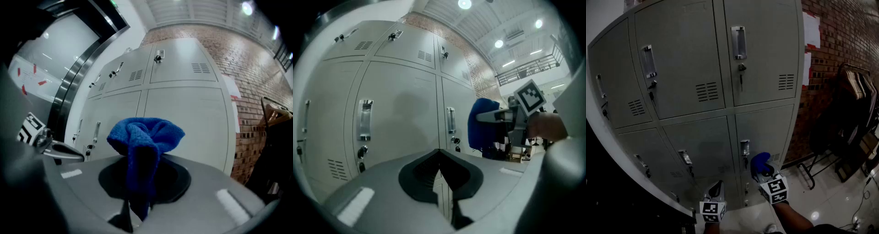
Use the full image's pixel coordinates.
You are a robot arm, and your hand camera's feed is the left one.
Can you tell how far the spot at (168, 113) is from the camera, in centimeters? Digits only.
20.0
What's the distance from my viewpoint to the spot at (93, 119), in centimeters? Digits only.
34.9
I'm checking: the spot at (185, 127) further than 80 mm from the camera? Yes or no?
yes
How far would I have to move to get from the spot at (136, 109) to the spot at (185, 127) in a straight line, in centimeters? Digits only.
16.9
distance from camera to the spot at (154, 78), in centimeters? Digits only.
26.1
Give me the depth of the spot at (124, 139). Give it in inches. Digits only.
2.7
